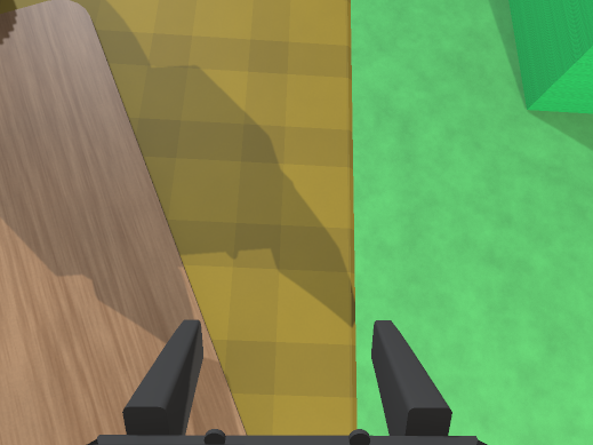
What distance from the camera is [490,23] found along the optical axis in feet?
3.436

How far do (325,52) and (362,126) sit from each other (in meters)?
0.756

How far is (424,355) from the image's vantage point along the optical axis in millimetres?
798

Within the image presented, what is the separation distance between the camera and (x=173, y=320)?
0.158 meters

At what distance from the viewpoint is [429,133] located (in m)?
0.942

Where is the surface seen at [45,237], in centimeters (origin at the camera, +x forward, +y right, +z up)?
(16.4, -9.6, -0.6)

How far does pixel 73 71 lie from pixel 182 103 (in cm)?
4.9

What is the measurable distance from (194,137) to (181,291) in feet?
0.215

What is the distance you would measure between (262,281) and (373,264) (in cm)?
69.7

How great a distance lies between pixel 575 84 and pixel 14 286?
1.026 m

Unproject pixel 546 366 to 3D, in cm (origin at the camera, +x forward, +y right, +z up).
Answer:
(80.8, 45.4, -26.1)

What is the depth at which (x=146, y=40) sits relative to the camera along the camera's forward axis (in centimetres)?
19.8

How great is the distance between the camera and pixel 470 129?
3.122 feet

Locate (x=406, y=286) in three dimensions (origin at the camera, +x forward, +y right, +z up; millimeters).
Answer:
(835, 208, -121)

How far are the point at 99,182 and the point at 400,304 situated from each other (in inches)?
28.59

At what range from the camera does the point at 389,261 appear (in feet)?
2.781

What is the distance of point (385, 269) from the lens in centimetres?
84.2

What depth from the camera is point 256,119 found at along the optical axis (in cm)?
18.9
